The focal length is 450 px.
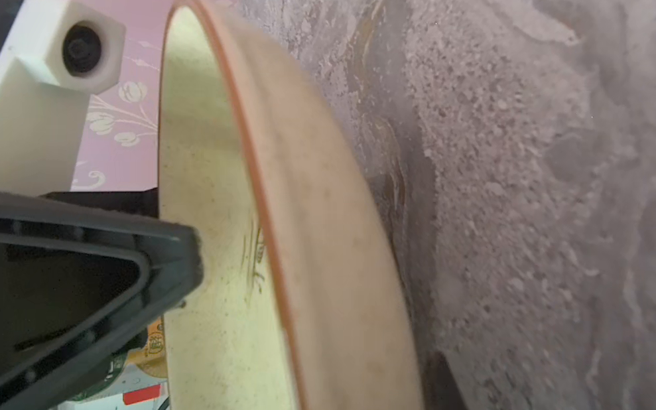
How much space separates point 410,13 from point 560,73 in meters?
0.062

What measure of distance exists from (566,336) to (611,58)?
2.23 inches

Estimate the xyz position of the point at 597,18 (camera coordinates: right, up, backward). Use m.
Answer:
(0.056, 0.036, -0.081)

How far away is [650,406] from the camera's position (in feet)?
0.272

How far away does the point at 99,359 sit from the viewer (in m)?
0.133

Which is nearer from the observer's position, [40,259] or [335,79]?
[40,259]

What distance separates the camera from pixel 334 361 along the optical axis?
6.5 centimetres

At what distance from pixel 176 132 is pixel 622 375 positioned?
156mm

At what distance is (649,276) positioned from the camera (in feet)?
0.261

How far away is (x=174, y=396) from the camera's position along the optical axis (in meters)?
0.207

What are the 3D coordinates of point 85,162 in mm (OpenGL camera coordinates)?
(-241, 44, -487)

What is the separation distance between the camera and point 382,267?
0.076 metres

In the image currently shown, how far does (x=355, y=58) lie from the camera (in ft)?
0.567

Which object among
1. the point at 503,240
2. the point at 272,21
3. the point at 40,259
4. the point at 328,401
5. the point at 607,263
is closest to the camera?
the point at 328,401

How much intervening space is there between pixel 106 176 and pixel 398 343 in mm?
500

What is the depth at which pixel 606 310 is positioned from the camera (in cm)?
8.8

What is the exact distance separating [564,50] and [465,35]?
33 mm

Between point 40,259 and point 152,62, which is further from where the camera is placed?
point 152,62

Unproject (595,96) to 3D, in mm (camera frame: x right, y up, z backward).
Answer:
(56, 21, -84)

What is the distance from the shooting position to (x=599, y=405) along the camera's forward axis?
0.093 meters

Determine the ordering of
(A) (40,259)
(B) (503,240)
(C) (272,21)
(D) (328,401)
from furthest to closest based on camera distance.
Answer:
(C) (272,21)
(A) (40,259)
(B) (503,240)
(D) (328,401)

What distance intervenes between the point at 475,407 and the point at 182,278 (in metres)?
0.085

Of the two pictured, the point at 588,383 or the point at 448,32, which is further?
the point at 448,32
